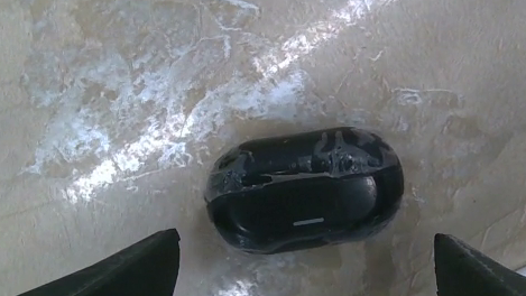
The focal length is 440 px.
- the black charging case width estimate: 3.7 centimeters
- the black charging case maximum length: 6.4 centimeters
